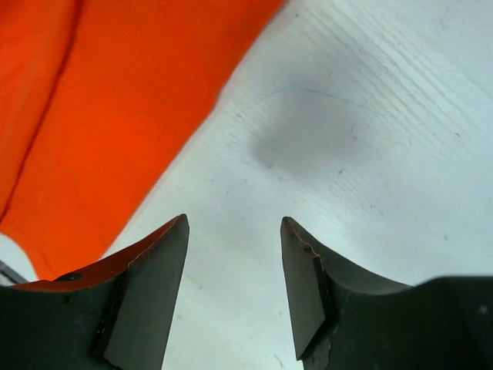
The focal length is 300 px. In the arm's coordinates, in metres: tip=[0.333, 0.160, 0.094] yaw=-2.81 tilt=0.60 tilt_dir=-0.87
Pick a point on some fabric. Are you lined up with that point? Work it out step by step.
Fabric: at (110, 82)
Spot straight below the gripper: (262, 180)
Error right in the image: about -0.110 m
Error up in the image: about 0.067 m
Image right, in the arm's axes = (cos(yaw), sin(yaw)) = (cos(-2.81), sin(-2.81)) = (-0.946, -0.326)
Image up, in the arm's axes = (-sin(yaw), cos(yaw)) = (0.326, -0.946)
Move = error right * image right + error up * image up = -0.110 * (-0.946, -0.326) + 0.067 * (0.326, -0.946) = (0.126, -0.028) m
New position = tip + move = (0.333, 0.160) + (0.126, -0.028) = (0.459, 0.132) m
Length of the move = sqrt(0.126^2 + (-0.028)^2) = 0.129 m
Lined up (within 0.02 m)? 0.129 >= 0.02, so no
